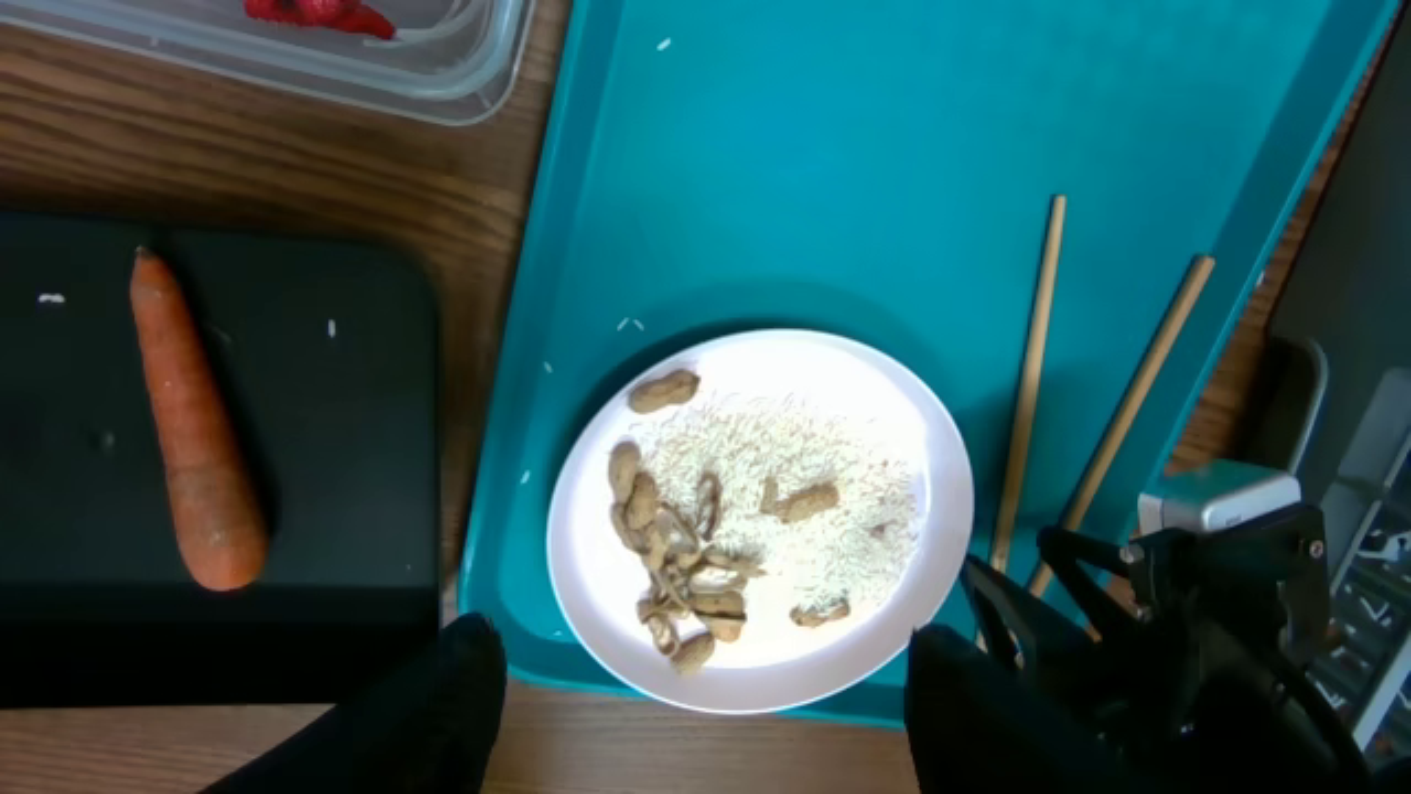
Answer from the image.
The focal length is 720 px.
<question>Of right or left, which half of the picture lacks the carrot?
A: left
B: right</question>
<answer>B</answer>
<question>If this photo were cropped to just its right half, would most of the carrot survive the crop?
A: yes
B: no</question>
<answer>B</answer>
